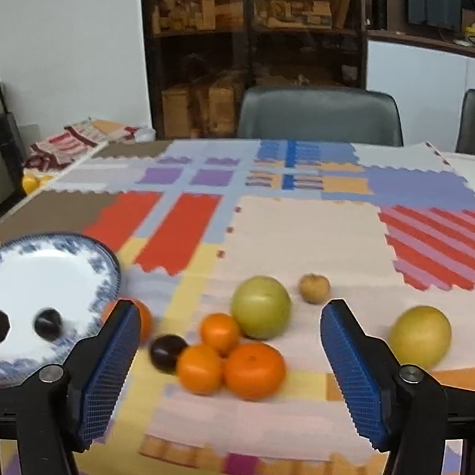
width of the large green fruit seen at (260,302)? Give it in cm. Just the number. 4.3
Next: the large green fruit seen at (260,302) or the large yellow-green fruit seen at (419,338), which is closer to the camera? large yellow-green fruit
